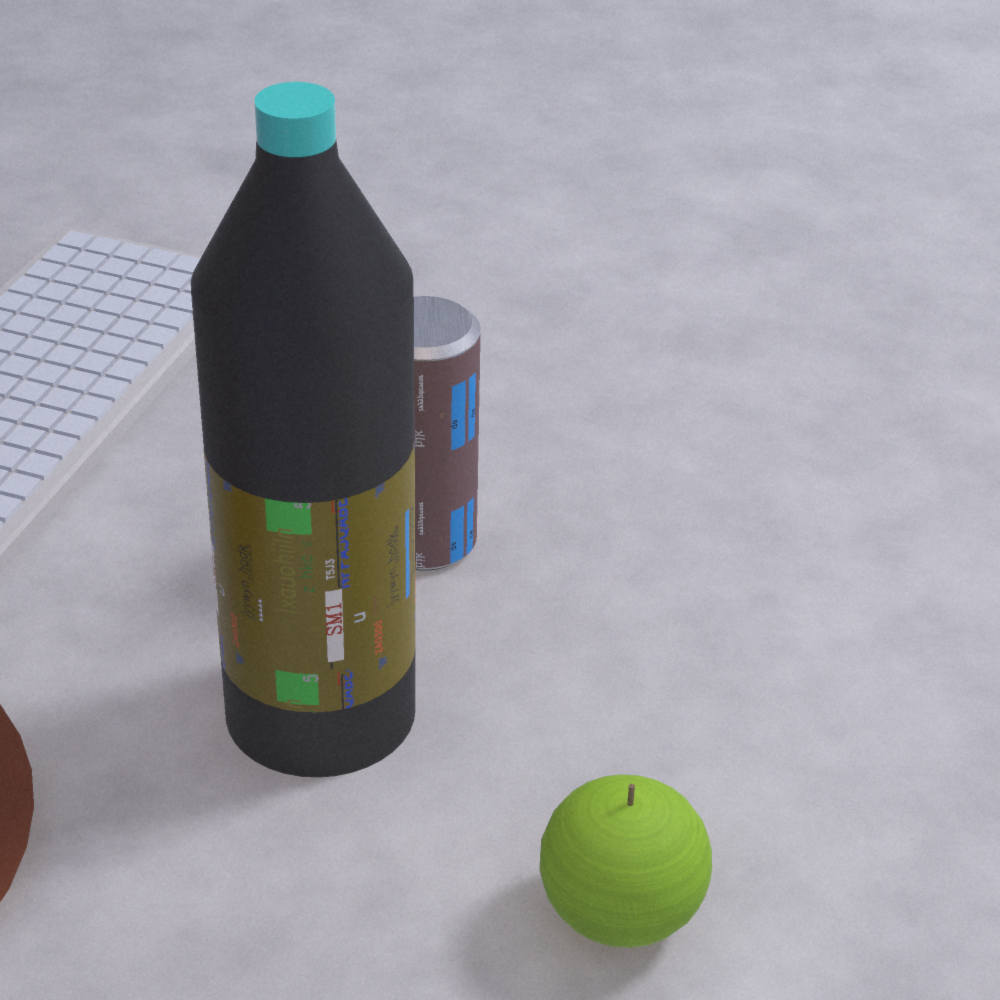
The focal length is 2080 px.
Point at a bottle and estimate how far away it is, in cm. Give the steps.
Position in the image: (309, 452)
Edges: (202, 430), (413, 429)
Size in pixels = sqrt((413 - 202)^2 + (430 - 429)^2) = 211 px
Physical size ≈ 8.6 cm
Distance = focal length * physical size / size in pixels = 2080 * 8.6 / 211 = 84.8 cm
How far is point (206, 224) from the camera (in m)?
1.317
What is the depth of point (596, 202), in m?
1.349
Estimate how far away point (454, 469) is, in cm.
101.1
